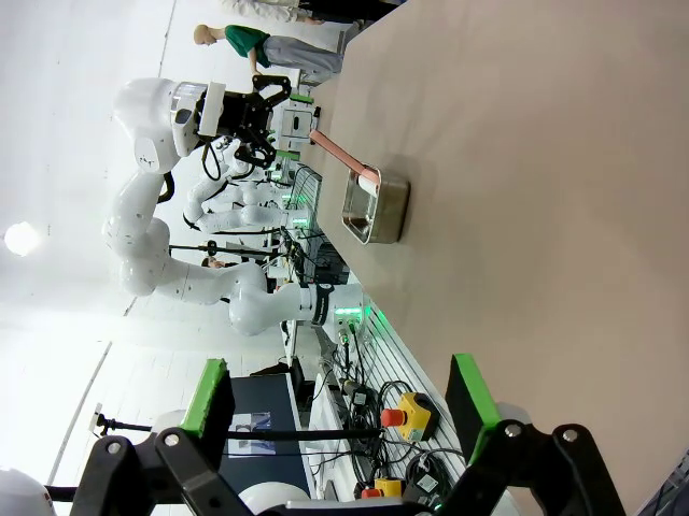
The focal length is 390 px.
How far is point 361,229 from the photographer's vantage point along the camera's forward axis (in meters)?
0.729

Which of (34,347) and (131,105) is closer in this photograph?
(131,105)

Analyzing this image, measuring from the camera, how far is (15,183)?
2.989 m

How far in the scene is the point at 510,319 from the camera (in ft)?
1.199

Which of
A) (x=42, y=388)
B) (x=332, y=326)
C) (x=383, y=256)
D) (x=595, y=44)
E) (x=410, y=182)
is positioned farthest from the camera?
(x=42, y=388)

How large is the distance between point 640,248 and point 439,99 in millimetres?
393

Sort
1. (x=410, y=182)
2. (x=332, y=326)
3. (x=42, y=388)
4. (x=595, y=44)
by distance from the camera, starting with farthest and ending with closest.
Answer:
(x=42, y=388)
(x=332, y=326)
(x=410, y=182)
(x=595, y=44)

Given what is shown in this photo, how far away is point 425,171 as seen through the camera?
56.9 centimetres

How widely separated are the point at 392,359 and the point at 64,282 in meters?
3.996

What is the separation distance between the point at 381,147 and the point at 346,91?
407mm

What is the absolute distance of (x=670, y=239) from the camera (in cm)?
20.2

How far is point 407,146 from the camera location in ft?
2.090

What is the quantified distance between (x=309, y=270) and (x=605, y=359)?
2159 millimetres

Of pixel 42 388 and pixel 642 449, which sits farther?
pixel 42 388

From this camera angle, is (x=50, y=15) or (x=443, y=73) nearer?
(x=443, y=73)

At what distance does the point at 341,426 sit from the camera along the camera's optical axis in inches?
45.87

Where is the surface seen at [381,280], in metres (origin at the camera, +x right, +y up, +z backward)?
(0.065, -0.028, -0.701)

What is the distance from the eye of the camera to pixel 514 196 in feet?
1.226

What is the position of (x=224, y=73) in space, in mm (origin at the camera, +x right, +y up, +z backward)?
(-1191, 1885, -3425)

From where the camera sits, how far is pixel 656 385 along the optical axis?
200 millimetres

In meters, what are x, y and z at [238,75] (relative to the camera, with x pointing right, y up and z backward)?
(-1.059, 1.875, -3.482)

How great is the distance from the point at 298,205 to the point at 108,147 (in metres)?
2.178

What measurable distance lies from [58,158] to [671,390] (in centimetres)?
440.2
